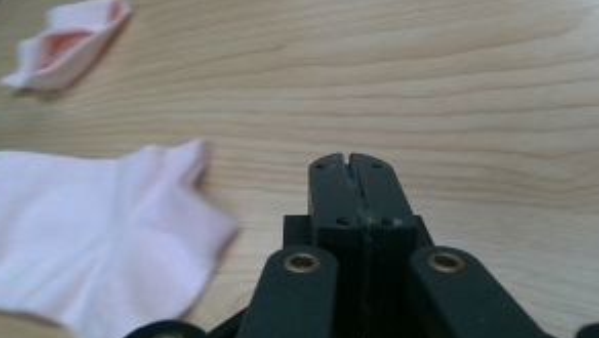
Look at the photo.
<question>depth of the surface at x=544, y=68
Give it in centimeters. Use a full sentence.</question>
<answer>The z-distance from the camera to the surface at x=544, y=68 is 15 centimeters.</answer>
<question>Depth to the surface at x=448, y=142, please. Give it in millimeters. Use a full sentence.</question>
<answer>In camera coordinates, the surface at x=448, y=142 has a depth of 154 millimeters.</answer>
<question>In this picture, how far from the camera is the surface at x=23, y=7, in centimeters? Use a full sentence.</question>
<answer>The surface at x=23, y=7 has a depth from the camera of 47 centimeters.</answer>
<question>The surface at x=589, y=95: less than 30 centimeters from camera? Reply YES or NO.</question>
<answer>YES</answer>
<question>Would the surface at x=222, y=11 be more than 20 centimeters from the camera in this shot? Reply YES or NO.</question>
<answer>YES</answer>
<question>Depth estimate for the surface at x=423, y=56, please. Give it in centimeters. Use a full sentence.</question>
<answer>Seen from the camera, the surface at x=423, y=56 lies at a depth of 18 centimeters.</answer>
